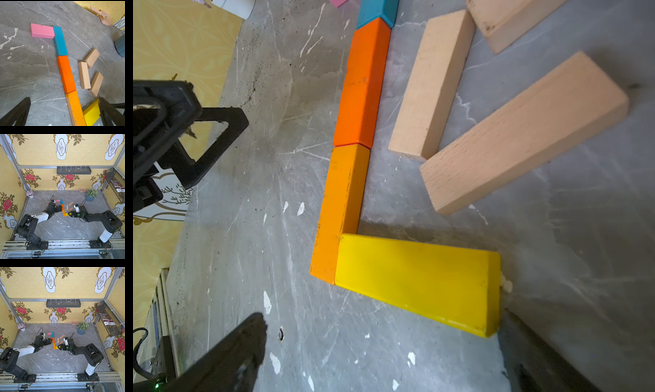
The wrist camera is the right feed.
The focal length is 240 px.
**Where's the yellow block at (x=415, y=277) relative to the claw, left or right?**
right

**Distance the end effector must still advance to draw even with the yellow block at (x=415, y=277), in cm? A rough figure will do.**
2 centimeters

